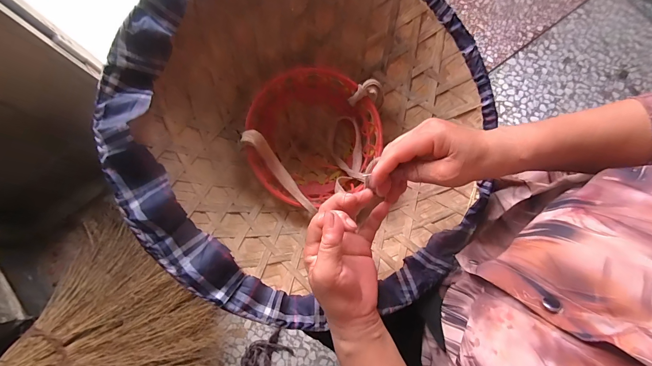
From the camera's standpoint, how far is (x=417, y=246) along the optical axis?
0.403 meters

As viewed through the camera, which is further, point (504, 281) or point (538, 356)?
point (504, 281)

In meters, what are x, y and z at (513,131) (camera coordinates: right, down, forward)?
(0.183, -0.050, 0.303)

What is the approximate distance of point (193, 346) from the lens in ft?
2.236

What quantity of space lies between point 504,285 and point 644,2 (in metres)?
1.224

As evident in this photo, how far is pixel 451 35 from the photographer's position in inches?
15.05

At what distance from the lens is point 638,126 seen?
28.4cm

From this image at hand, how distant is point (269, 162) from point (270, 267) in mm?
133

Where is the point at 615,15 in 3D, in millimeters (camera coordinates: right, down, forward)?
(849, -492, 912)

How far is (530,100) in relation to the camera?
86.4cm

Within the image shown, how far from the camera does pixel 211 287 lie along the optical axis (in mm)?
303

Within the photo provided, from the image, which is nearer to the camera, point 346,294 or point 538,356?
point 538,356

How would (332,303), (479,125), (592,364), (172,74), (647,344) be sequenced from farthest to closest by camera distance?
(479,125) > (172,74) > (332,303) > (592,364) > (647,344)

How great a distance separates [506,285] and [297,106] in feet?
1.110

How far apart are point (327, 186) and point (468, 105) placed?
218 mm

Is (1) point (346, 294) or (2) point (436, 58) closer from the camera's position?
(1) point (346, 294)

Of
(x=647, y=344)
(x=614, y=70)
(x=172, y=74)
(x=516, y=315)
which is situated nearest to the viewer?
(x=647, y=344)

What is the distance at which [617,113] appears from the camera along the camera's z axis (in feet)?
0.963

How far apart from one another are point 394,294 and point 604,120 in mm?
274

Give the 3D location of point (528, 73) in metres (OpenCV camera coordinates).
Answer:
(0.573, -0.310, 0.880)

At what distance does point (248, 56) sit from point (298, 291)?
0.971 feet

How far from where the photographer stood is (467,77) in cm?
39.3

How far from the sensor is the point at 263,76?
1.381 ft
